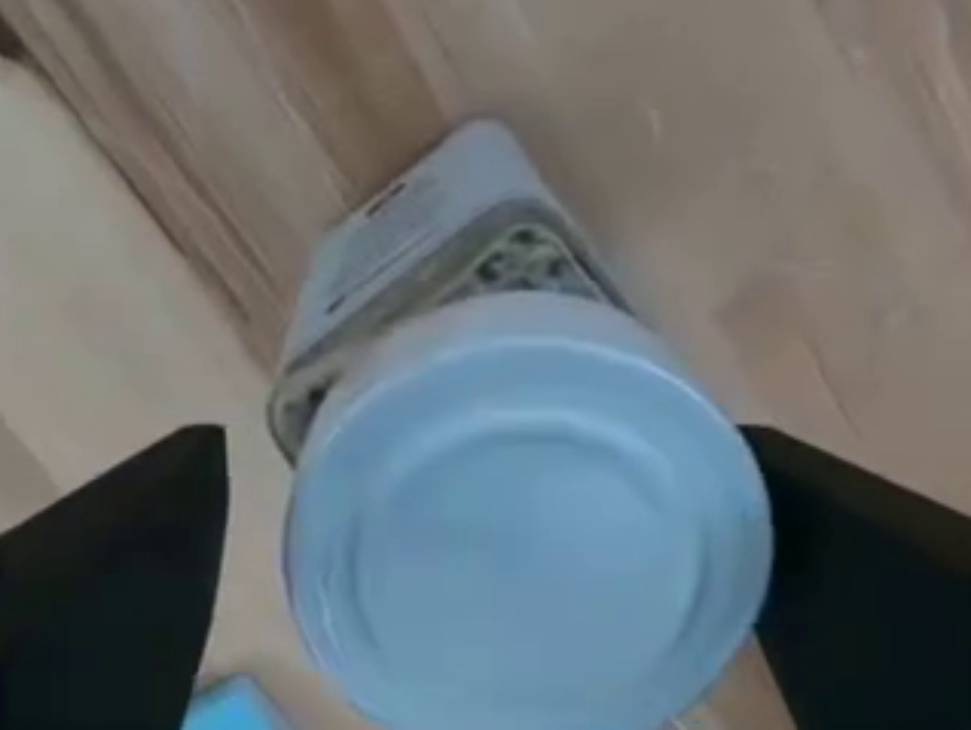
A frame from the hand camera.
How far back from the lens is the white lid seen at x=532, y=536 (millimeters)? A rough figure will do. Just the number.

88

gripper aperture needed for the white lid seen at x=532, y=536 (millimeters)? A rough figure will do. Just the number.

43

